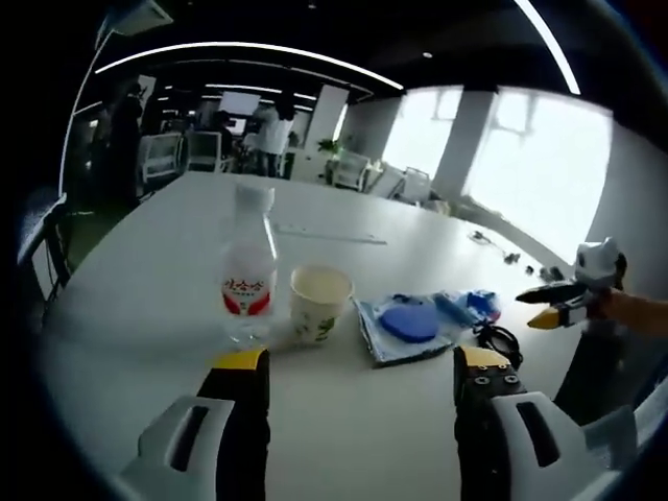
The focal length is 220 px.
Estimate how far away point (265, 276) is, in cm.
17.3
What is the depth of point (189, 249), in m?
0.32
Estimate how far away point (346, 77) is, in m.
3.84
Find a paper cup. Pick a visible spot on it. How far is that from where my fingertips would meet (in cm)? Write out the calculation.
Where the fingertips would meet: at (349, 341), depth: about 12.4 cm
Paper cup: at (320, 287), depth: about 26.6 cm
Ahead = object depth - fingertip depth = 26.6 - 12.4 = 14.2 cm
Right of the fingertips: about -3.8 cm
Down from the fingertips: about -1.2 cm
Distance = sqrt(ahead^2 + right^2 + down^2) = sqrt(14.2^2 + (-3.8)^2 + (-1.2)^2) = 14.7 cm
